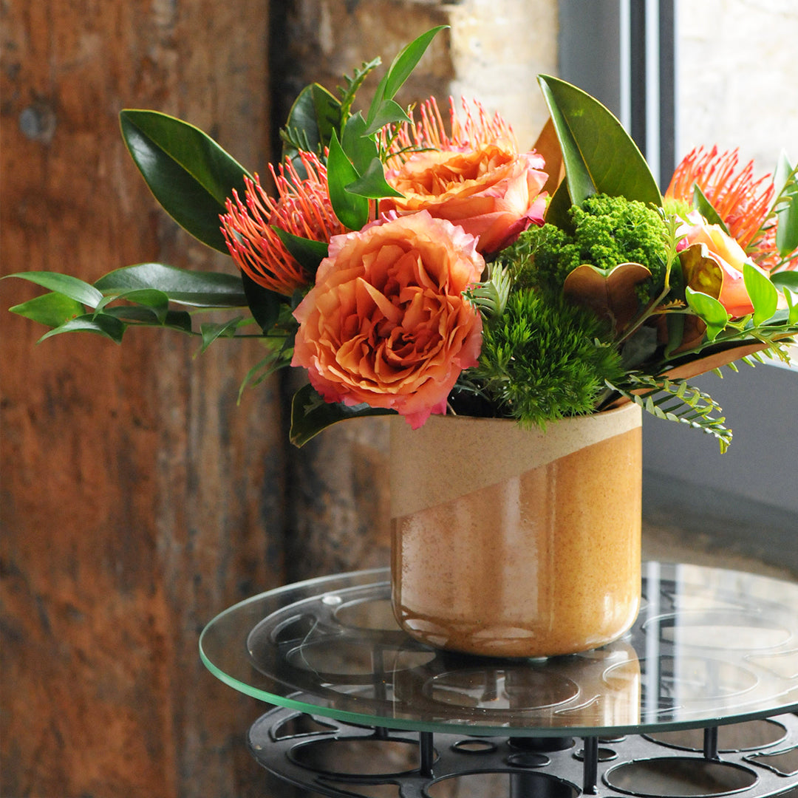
[request] Tell me how wide the green dianthus is.
(1) 6.8 cm (2) 1.7 cm (3) 0.9 cm (4) 3.4 cm
[reply] 1
[request] Hey, how wide's the orange rose @ (391, 316)?
(1) 18.0 cm (2) 9.8 cm (3) 5.4 cm (4) 32.9 cm
[reply] 2
[request] Give your best guess for how wide the glazed tan vase @ (517, 533) is.
(1) 6.3 cm (2) 12.5 cm
[reply] 2
[request] how long is the green trachelium flower @ (592, 243) actually, not in the image
(1) 4.0 cm (2) 8.2 cm
[reply] 2
